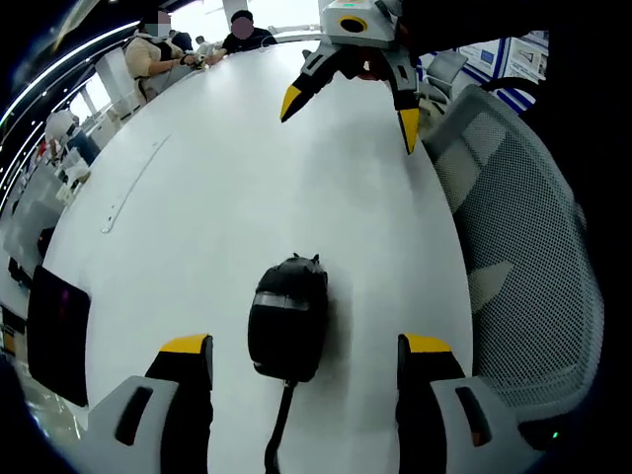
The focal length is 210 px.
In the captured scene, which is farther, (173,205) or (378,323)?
(173,205)

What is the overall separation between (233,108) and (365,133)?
1.148 feet

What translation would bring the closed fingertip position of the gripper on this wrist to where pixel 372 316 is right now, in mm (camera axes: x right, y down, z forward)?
(56, 16, 72)

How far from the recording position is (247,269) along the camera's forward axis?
8.76 inches

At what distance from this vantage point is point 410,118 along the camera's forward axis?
170 mm

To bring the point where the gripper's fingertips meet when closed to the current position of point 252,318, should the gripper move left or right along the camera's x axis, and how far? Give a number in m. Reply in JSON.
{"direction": "left", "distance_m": 0.037}

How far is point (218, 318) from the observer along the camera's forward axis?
194 mm

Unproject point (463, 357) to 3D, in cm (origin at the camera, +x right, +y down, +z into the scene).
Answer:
(16.8, 13.0, 15.7)

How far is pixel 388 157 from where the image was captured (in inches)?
11.64

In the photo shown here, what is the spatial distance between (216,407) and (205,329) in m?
0.088

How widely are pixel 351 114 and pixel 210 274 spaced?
0.387 m

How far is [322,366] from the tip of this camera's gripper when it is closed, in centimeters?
7.8

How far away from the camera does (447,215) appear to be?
23.9cm

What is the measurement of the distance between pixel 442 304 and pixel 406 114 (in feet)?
0.678

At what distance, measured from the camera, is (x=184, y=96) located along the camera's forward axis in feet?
1.989

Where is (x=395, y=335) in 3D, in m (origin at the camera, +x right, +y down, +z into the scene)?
(0.082, 0.093, 0.177)

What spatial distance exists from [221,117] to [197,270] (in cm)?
39.8

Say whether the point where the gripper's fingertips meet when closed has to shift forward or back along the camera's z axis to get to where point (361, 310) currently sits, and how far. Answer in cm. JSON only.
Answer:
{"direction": "forward", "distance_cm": 7.6}

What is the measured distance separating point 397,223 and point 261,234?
16.5 centimetres

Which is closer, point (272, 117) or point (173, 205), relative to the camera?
point (173, 205)

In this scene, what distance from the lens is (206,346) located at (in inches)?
3.47

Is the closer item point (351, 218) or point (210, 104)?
point (351, 218)

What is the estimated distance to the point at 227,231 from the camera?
0.247 meters

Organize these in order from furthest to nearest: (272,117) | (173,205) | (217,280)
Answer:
(272,117) > (173,205) > (217,280)

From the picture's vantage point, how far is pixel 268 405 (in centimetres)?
14.8

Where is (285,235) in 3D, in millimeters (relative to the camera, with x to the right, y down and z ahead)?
(-29, -6, 240)

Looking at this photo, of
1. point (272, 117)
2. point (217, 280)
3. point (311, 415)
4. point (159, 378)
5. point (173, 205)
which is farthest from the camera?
point (272, 117)
